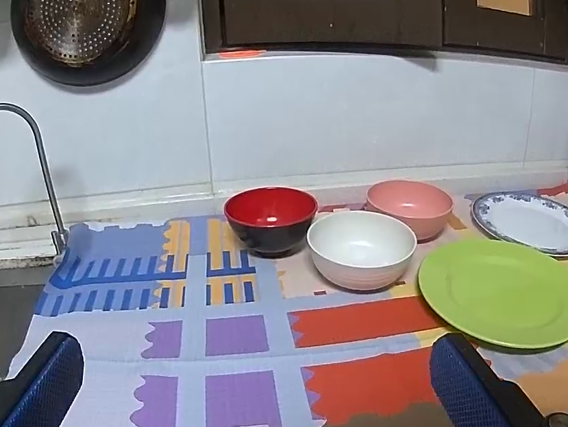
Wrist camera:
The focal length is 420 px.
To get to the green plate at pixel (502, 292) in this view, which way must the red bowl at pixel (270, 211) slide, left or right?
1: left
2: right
2
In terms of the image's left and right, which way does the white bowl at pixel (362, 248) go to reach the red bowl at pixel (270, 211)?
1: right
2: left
2
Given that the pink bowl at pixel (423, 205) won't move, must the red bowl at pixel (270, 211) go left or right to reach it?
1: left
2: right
2
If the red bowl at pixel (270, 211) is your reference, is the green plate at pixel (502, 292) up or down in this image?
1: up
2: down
2
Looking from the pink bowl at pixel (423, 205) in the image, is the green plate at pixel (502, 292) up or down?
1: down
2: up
1
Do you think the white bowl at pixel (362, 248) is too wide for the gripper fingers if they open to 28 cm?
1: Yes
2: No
2
